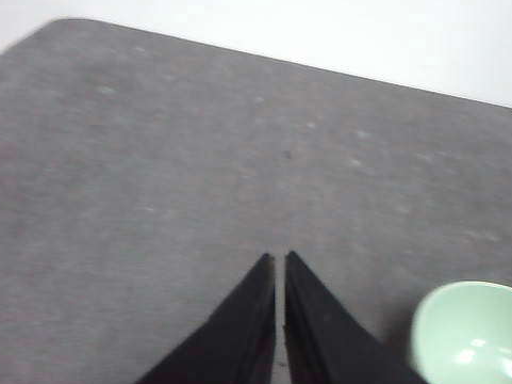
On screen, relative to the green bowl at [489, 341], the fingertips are higher.
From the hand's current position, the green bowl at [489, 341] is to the right.
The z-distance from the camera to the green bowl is 32cm.
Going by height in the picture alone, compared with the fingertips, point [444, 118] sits higher.
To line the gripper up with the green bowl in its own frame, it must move 16cm down.
